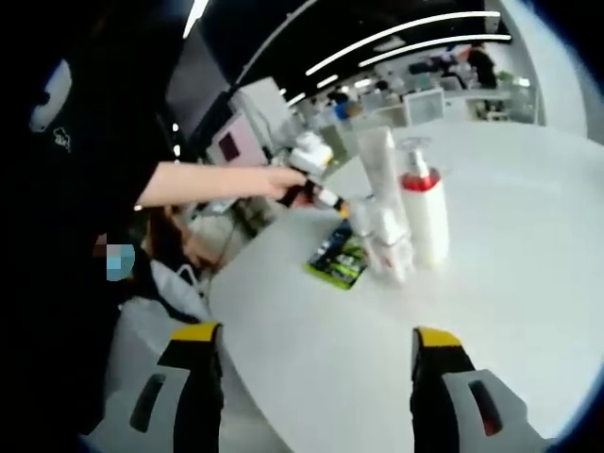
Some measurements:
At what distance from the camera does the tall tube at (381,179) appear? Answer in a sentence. The depth of the tall tube at (381,179) is 8.6 in.
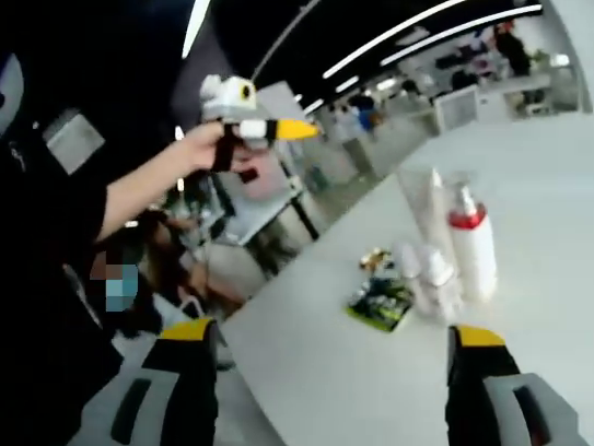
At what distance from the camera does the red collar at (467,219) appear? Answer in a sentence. The depth of the red collar at (467,219) is 7.2 in.
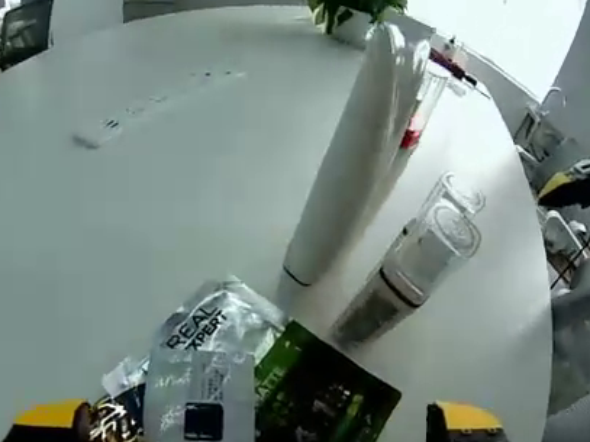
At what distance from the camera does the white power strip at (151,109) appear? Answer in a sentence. The depth of the white power strip at (151,109) is 13.5 in.
